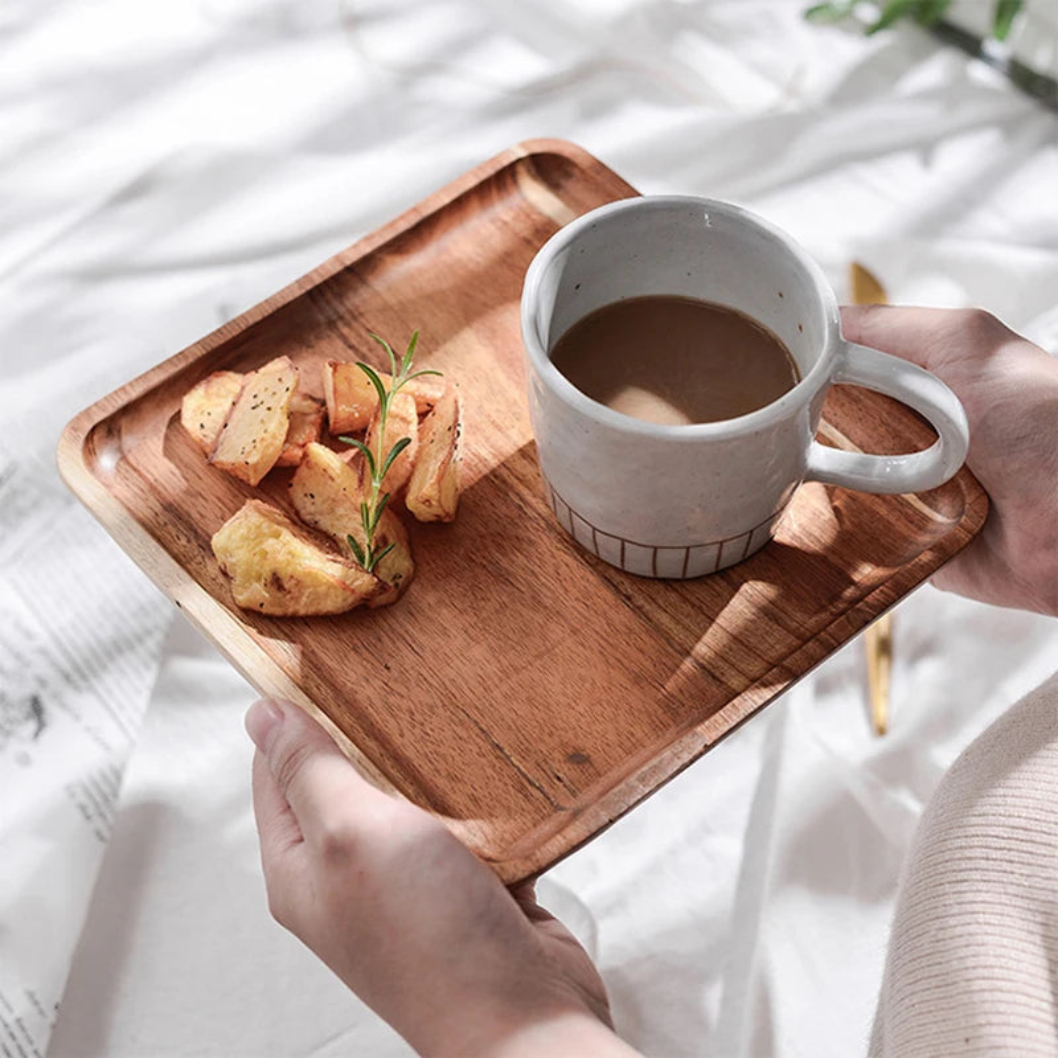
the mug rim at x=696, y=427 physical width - 89 millimetres
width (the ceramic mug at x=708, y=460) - 106 millimetres
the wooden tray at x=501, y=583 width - 222 millimetres
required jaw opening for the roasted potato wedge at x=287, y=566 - 27 millimetres
